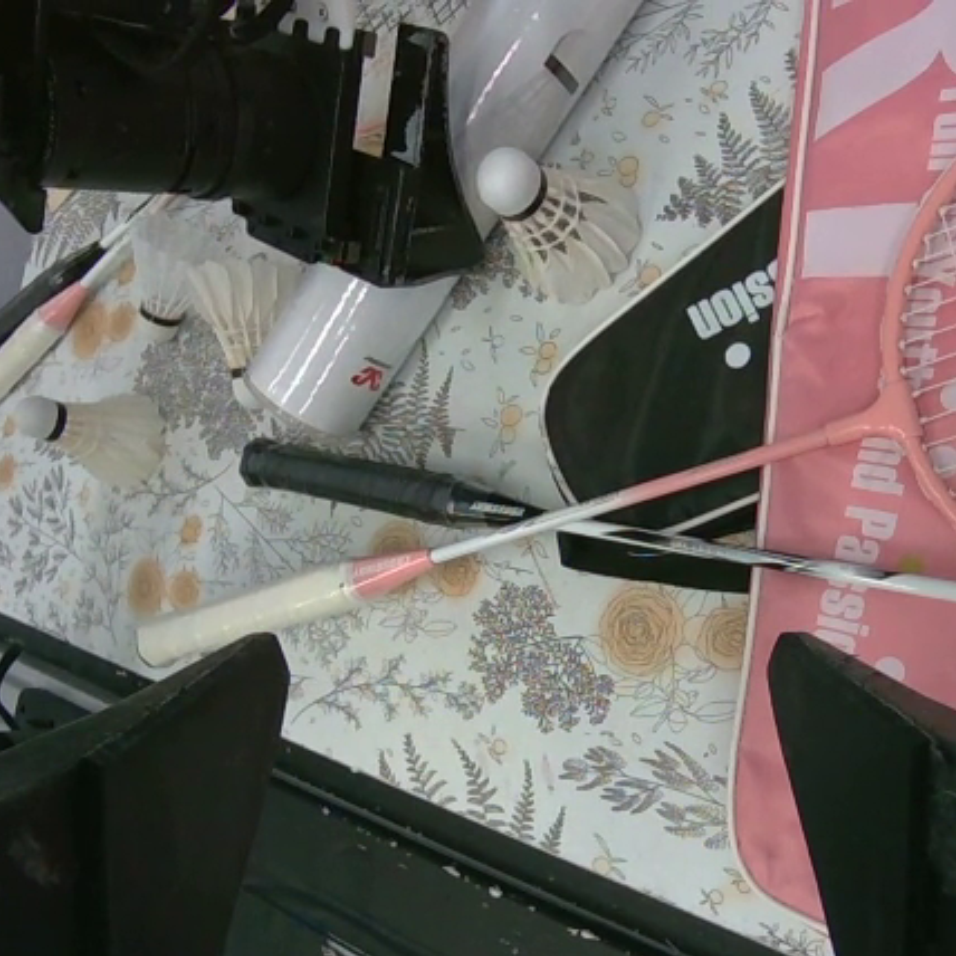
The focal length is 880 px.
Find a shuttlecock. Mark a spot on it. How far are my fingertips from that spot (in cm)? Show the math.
Where the fingertips would meet: pixel (521, 659), depth ≈ 14.9 cm
Shuttlecock: pixel (575, 224), depth ≈ 38.7 cm
Ahead = object depth − fingertip depth = 38.7 − 14.9 = 23.8 cm
Right of the fingertips ≈ 2.1 cm
Down from the fingertips ≈ -16.2 cm
Straight-line distance = √(ahead² + right² + down²) = √(23.8² + 2.1² + (-16.2)²) = 28.9 cm
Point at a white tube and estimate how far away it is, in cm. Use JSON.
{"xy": [347, 336], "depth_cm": 43.2}
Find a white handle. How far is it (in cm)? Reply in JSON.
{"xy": [322, 593], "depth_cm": 43.1}
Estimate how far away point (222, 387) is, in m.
0.56
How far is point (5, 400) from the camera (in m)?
0.71
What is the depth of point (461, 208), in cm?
40.6
